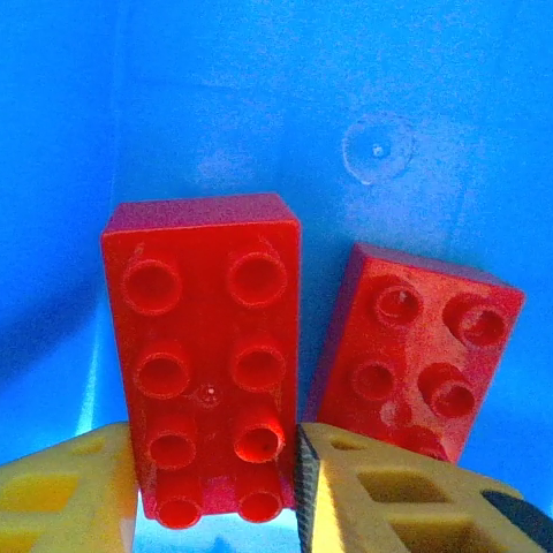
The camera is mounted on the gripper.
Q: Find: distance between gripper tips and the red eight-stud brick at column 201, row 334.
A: 3 centimeters
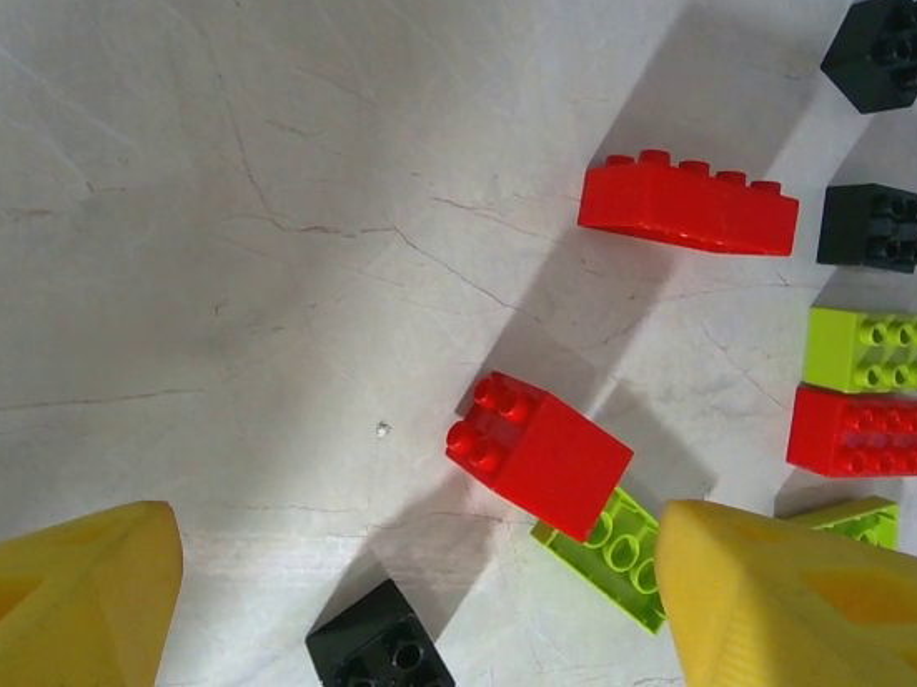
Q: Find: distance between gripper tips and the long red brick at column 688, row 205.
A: 14 centimeters
